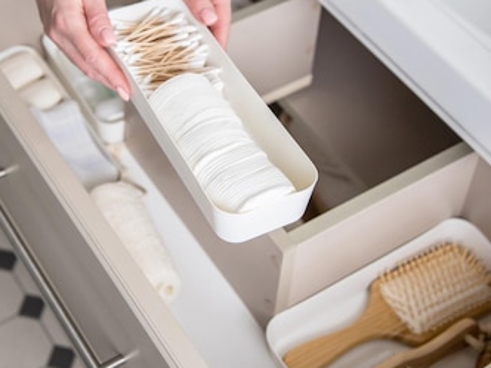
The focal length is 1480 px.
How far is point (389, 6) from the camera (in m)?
1.339
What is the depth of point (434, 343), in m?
1.308
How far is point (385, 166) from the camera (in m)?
1.559
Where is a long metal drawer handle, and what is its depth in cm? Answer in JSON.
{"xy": [56, 303], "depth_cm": 143.6}
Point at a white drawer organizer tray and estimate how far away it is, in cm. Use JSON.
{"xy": [246, 116], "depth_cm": 124.6}
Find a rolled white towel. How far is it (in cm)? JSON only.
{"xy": [138, 234], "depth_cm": 137.5}
